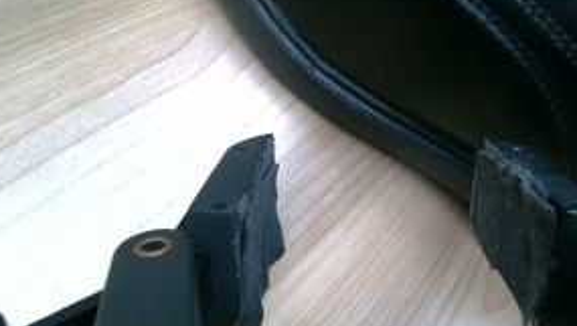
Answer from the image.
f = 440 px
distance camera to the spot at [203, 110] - 137 millimeters.
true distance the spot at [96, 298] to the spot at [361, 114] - 89 millimeters.
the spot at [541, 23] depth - 91 millimeters.
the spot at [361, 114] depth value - 134 millimeters.
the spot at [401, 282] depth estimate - 132 millimeters.
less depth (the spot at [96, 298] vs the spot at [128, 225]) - The spot at [96, 298].
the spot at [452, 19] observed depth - 103 millimeters.
